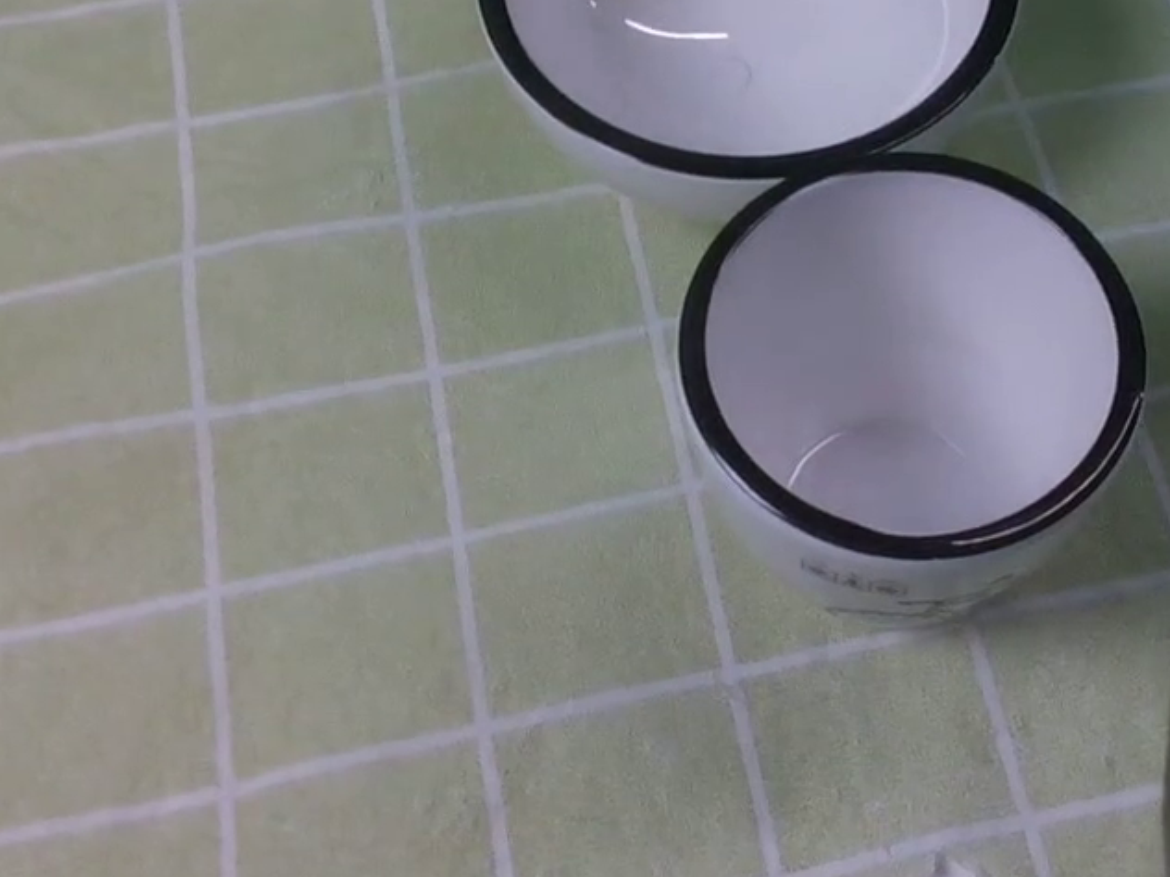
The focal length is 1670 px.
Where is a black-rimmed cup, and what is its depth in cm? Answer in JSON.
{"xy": [911, 333], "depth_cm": 32.6}
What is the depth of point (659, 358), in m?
0.359
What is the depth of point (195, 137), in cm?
38.6
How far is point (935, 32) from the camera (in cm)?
36.5
